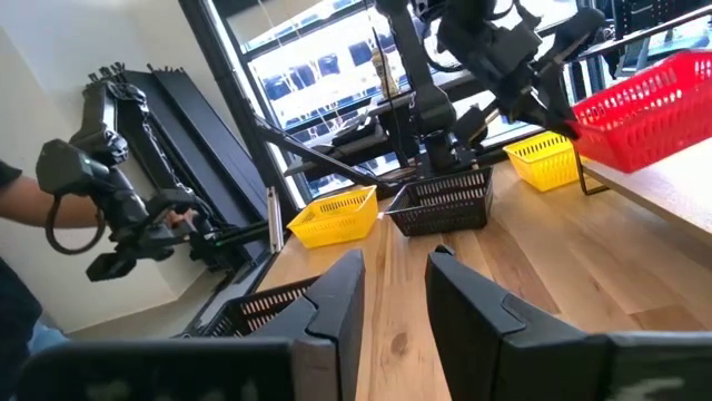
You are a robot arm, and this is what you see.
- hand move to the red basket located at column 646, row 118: right 0.263 metres, up 0.010 metres, forward 0.257 metres
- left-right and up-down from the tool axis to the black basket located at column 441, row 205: right 0.100 metres, down 0.130 metres
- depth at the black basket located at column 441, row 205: 0.518 metres
